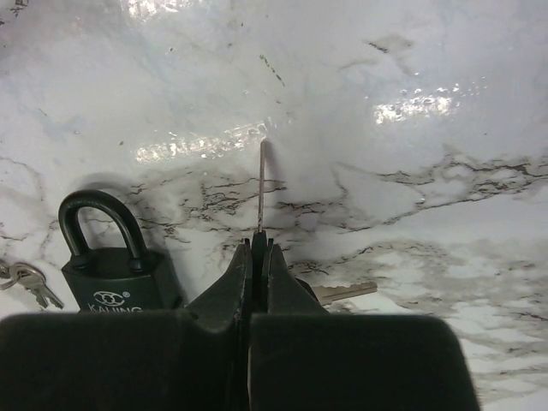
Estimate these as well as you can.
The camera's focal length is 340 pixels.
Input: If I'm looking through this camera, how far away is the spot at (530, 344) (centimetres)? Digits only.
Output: 17.8
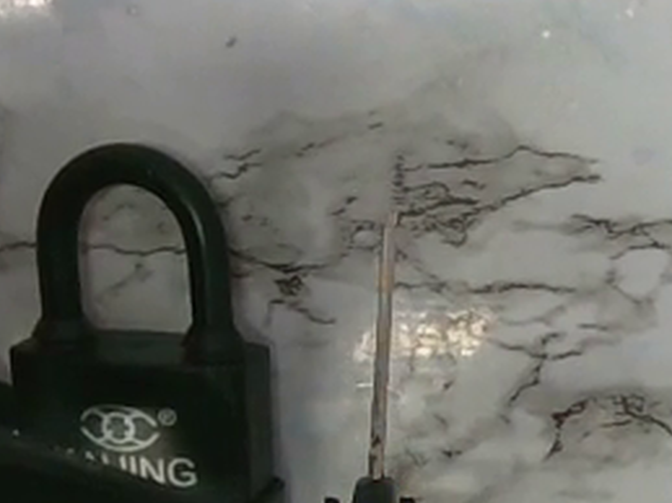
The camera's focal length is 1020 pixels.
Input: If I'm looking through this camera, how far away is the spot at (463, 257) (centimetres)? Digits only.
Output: 20.3
